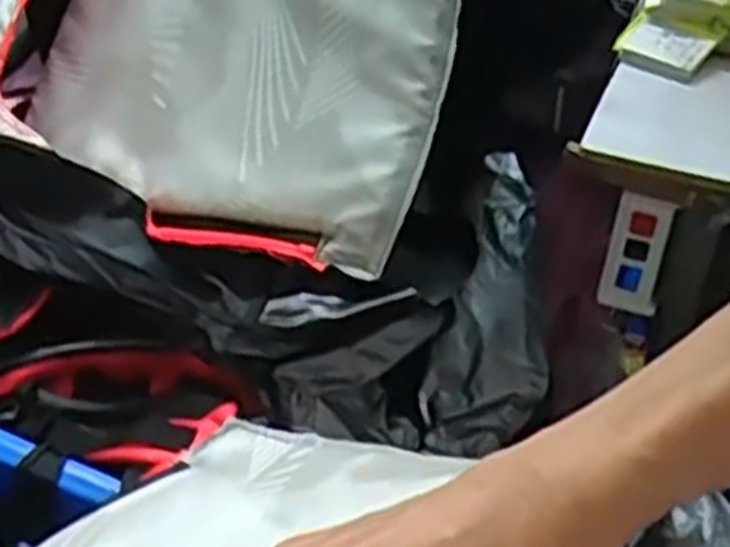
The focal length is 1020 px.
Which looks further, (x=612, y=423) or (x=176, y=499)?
(x=176, y=499)

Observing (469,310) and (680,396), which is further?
(469,310)

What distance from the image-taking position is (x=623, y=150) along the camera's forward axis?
0.692 m

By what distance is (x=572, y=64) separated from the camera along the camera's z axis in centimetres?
104.4

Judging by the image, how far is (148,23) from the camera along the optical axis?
3.064ft

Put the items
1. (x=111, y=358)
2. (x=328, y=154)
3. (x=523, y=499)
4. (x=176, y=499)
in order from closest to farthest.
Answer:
(x=523, y=499) → (x=176, y=499) → (x=328, y=154) → (x=111, y=358)

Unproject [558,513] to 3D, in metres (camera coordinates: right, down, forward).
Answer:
(0.053, 0.066, 0.282)

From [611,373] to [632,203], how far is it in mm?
193

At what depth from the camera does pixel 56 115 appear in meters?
0.965

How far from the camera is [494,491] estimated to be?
0.289 metres

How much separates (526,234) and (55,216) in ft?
1.386

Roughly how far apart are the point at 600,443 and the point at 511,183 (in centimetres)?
69.8

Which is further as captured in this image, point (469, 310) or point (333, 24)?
point (469, 310)

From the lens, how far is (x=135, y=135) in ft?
2.963

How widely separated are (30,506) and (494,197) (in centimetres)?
49.8

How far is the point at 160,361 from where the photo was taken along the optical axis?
2.849 feet

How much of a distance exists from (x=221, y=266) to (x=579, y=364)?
0.370 meters

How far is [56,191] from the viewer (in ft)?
2.814

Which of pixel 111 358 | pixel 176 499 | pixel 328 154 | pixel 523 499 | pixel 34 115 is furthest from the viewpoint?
pixel 34 115

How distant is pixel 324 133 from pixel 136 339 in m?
0.257

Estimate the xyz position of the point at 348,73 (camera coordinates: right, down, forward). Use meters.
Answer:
(-0.013, -0.154, 0.789)

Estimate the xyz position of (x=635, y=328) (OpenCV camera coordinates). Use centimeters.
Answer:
(24.6, 5.0, 93.2)

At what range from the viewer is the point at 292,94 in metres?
0.814
